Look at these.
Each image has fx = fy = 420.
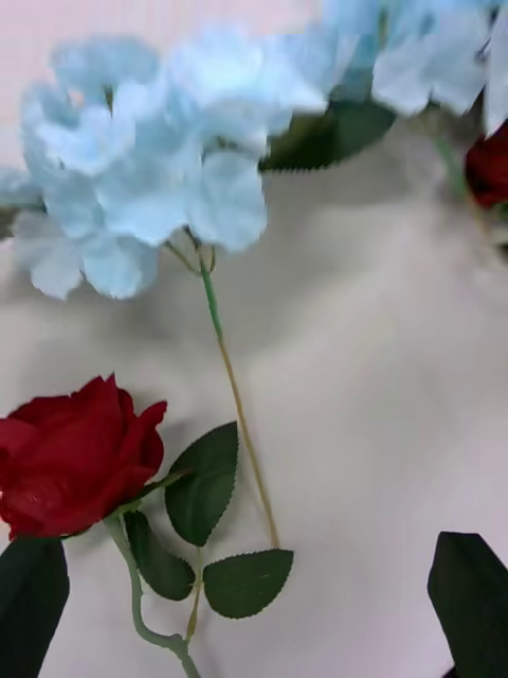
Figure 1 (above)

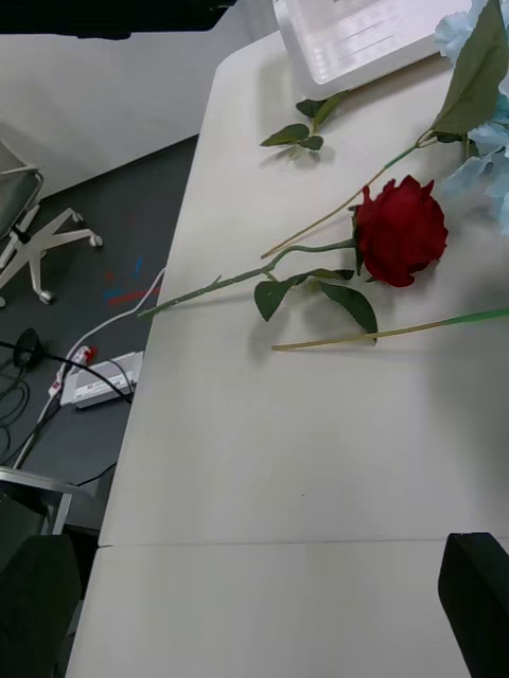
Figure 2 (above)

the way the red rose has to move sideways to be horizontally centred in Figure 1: right.
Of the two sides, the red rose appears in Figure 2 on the right.
